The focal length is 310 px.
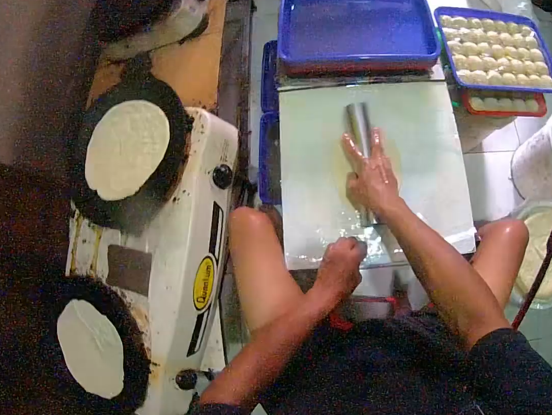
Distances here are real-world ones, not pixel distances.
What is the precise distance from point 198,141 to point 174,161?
63 millimetres

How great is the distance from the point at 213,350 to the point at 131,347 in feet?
0.608

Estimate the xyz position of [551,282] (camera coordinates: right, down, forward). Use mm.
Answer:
(699, 215, 555)

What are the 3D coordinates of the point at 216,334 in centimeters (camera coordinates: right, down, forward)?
(-13.6, 27.9, 64.5)

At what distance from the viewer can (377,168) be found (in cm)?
53.5

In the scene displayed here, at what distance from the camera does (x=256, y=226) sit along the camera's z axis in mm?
655

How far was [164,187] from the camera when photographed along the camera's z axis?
60.5 cm

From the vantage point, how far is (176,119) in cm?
62.5

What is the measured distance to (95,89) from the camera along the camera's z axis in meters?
0.662

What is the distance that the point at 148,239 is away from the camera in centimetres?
60.4

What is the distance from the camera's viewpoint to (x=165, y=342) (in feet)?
1.863

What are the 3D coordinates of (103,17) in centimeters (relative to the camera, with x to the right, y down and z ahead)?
(-52.7, -53.3, 68.9)

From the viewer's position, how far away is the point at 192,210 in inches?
23.71

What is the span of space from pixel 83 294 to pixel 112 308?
95 mm

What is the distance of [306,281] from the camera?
0.564 m

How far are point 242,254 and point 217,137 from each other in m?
0.245

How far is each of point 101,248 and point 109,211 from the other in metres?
0.087
